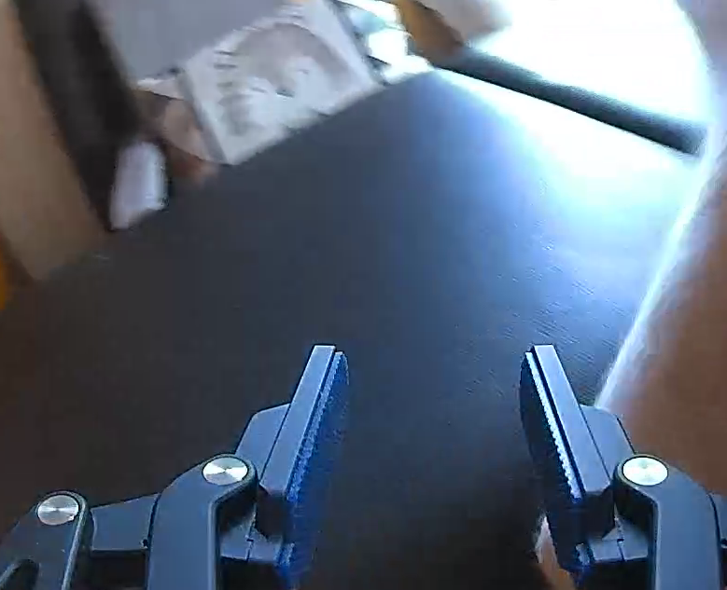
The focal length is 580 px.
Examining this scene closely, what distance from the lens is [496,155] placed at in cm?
43.7

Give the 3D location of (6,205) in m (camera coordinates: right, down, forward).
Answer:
(-0.860, -0.179, 1.169)

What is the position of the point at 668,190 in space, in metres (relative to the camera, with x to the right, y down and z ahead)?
(0.189, -0.061, 0.316)

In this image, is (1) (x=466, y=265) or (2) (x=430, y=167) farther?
(2) (x=430, y=167)

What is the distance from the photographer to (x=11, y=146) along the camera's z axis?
48.43 inches

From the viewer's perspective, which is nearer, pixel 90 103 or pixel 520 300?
pixel 520 300

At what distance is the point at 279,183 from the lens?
1.852ft

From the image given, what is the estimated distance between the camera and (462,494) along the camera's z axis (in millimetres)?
228

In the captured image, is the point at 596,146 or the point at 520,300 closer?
the point at 520,300

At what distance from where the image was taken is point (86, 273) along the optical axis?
58.8 centimetres

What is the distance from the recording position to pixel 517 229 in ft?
1.15

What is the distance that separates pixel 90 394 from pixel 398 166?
12.49 inches

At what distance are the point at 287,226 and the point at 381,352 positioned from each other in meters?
0.20

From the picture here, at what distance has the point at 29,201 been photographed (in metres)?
1.27

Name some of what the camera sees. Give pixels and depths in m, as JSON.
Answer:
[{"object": "dark matte table", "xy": [271, 266], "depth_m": 0.437}]

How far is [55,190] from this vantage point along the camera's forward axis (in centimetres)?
134.6

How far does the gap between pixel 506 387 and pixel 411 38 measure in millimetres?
898

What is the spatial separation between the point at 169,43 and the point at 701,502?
1185 millimetres
